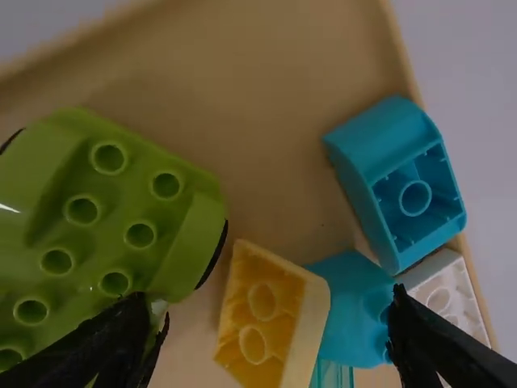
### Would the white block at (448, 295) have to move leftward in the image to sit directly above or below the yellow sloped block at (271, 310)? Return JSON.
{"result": "yes"}

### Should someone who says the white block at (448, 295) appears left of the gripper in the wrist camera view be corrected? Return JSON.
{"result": "yes"}

